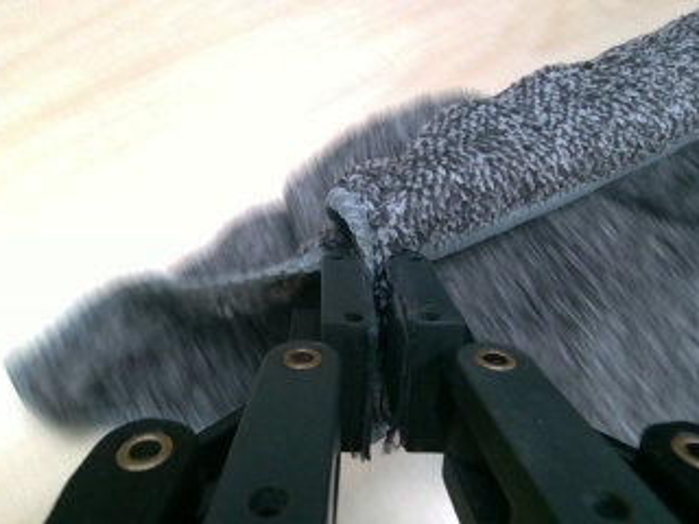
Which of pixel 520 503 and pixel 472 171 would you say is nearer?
pixel 520 503

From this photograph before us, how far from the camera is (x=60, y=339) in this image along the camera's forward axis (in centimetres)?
12.7

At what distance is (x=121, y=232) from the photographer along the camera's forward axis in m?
0.161

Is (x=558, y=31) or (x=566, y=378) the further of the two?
(x=558, y=31)

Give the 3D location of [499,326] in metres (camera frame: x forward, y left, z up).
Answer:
(0.156, -0.048, -0.021)

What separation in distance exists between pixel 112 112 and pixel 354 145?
9.9 centimetres

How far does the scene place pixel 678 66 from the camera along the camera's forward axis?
15.5cm

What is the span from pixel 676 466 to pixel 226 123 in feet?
0.590

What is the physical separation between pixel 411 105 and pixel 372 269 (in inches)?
4.85

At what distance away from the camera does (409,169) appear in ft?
0.453

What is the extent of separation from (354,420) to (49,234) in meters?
0.133

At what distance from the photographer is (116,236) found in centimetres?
16.0

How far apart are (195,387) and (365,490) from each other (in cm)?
5.5

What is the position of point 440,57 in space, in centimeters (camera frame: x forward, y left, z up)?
(22.8, -4.3, 9.8)

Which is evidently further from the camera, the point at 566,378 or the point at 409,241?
the point at 566,378

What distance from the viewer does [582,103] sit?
15.0 cm

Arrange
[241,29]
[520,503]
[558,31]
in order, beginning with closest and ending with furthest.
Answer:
[520,503], [241,29], [558,31]

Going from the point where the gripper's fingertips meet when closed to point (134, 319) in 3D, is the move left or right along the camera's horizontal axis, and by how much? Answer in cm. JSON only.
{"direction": "left", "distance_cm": 6.6}

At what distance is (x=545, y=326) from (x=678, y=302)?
0.054 m

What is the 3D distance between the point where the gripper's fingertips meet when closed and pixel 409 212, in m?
0.026

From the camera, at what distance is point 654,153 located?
0.157 meters

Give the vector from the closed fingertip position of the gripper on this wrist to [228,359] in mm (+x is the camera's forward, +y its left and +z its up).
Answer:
(17, 39, -20)

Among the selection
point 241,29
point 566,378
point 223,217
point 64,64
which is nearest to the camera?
point 566,378

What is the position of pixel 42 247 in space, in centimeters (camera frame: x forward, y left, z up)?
(15.4, 10.3, 0.5)

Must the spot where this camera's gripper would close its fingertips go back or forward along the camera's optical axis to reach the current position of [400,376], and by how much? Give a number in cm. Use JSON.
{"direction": "back", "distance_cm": 3.1}

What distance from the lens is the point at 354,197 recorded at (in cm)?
12.7

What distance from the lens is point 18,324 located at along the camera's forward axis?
0.141m
